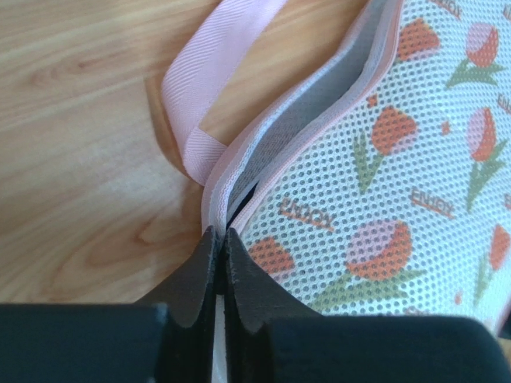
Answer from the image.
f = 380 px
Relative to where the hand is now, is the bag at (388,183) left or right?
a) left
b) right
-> b)
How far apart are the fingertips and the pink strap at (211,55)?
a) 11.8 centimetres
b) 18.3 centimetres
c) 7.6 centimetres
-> c)
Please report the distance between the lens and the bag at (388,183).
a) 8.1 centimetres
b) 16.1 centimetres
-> b)
